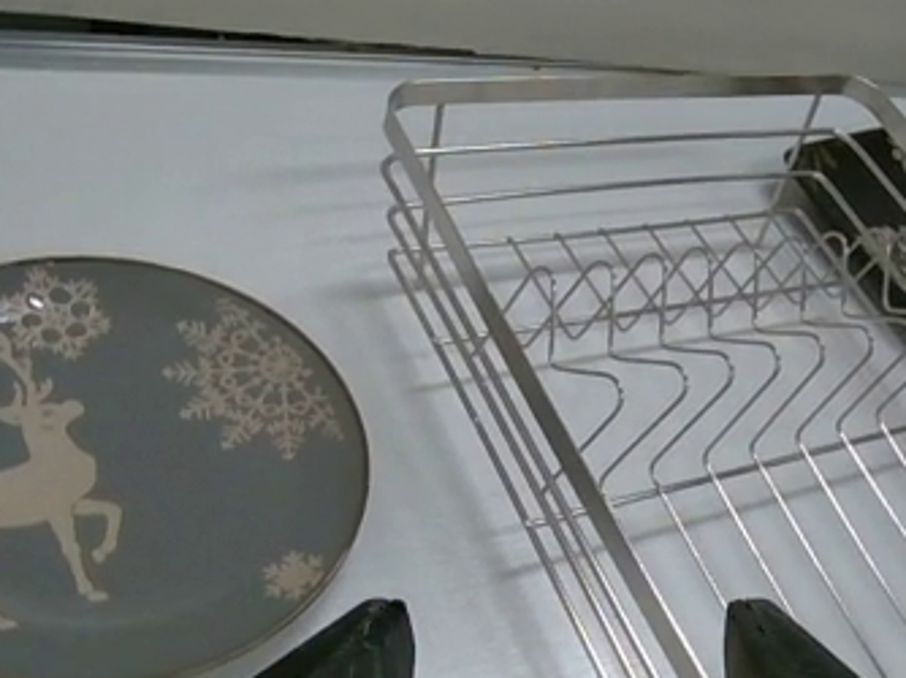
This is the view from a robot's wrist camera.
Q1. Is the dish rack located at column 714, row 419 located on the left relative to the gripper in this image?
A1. nope

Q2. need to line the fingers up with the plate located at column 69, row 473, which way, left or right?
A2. left

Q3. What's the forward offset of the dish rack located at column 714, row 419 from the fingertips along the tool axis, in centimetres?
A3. 31.1 centimetres

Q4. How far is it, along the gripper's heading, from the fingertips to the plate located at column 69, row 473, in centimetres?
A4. 19.5 centimetres

